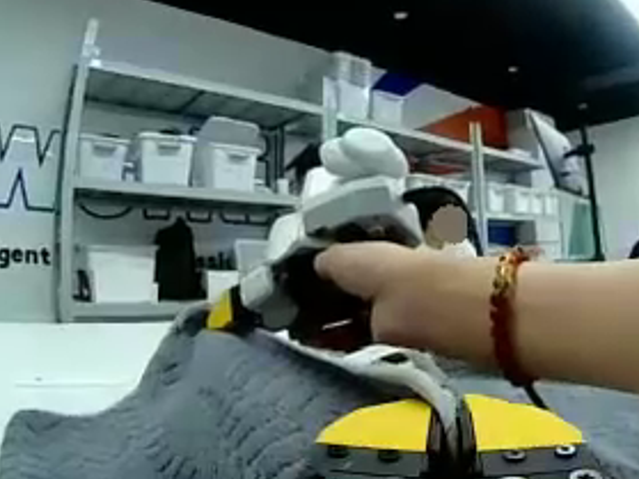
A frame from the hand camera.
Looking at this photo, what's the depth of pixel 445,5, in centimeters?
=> ~318.5 cm
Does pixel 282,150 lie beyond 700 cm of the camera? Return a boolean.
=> false
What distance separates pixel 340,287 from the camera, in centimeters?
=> ~30.4 cm
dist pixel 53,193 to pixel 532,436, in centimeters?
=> ~285.5 cm
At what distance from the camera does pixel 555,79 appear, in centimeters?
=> ~426.1 cm
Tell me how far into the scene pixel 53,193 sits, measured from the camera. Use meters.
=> ~2.458 m
